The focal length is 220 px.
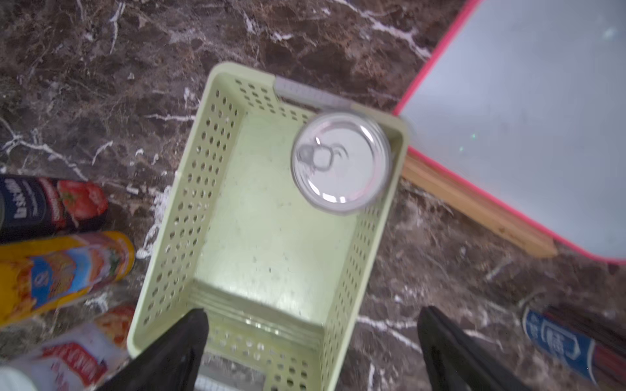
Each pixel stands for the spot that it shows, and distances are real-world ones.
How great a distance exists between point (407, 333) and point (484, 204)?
0.183 metres

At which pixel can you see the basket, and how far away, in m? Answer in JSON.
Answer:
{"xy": [189, 189], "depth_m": 0.244}

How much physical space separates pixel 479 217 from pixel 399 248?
0.317 feet

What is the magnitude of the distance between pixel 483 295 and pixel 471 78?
265mm

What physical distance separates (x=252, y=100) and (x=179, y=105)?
0.123 m

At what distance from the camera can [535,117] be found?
0.166 metres

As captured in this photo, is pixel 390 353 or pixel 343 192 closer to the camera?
pixel 343 192

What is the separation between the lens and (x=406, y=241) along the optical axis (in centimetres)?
29.6

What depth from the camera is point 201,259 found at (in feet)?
0.994

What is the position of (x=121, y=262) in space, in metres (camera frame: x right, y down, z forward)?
(-0.246, 0.080, 0.285)

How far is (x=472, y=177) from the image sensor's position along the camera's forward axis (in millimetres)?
233

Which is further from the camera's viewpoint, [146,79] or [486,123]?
[146,79]

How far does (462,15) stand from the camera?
0.475 feet

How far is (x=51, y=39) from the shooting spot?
316 millimetres

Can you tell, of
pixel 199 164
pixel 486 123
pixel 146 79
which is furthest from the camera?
pixel 146 79

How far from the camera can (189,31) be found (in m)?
0.310

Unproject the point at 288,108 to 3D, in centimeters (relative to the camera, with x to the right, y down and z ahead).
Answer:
(-2.5, -9.6, 25.6)

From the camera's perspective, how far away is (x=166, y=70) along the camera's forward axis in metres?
0.310
